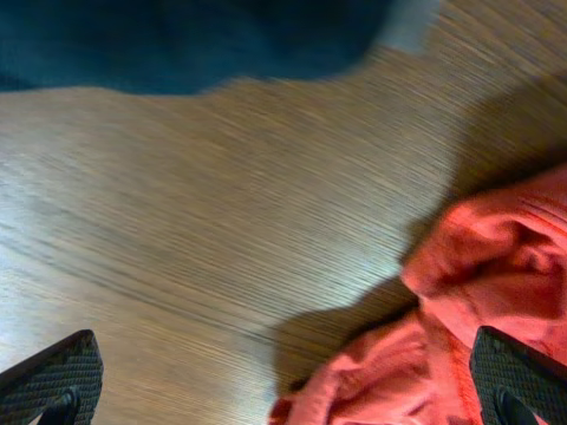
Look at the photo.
Q: Distance of the wrinkled orange cloth seen at (539, 261) from the gripper fingertips, in inches? A rough figure will do. Write numbers in words.
A: four inches
